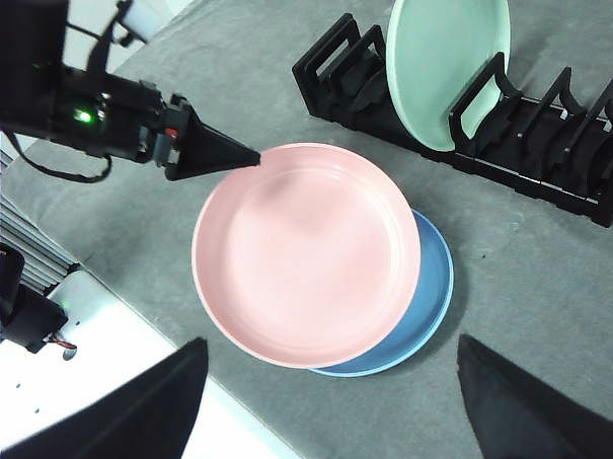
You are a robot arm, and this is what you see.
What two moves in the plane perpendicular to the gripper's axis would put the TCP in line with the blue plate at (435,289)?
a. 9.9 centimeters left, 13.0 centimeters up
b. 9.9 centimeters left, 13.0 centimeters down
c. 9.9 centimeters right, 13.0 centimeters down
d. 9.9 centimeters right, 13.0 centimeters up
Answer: c
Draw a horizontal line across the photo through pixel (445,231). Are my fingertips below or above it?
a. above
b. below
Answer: b
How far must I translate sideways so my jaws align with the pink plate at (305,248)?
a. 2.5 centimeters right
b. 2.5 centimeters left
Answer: b
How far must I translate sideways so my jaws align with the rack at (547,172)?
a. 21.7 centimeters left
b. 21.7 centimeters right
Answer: b
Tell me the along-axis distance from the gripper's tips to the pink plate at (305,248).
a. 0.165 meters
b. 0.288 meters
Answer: b
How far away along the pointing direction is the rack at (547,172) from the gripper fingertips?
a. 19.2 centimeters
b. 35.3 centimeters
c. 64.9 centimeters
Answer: b
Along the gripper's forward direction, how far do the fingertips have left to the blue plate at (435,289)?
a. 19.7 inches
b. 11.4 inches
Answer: b
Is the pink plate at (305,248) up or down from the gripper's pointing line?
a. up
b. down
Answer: b
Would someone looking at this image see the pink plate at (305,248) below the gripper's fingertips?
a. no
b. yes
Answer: a
